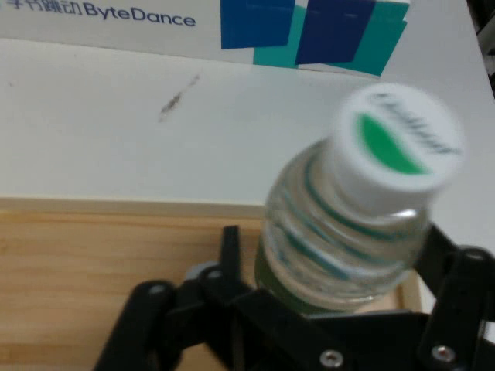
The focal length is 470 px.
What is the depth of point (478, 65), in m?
0.364
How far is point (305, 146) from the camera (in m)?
0.329
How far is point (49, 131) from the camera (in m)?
0.323
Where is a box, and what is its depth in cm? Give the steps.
Pixel: (320, 35)
Edge pixels: (6, 37), (399, 37)
Size in the image = 399 - 6 = 393 px
Real size ≈ 28.2 cm
Distance from the camera = focal length × real size / size in the image = 470 × 28.2 / 393 = 33.7 cm
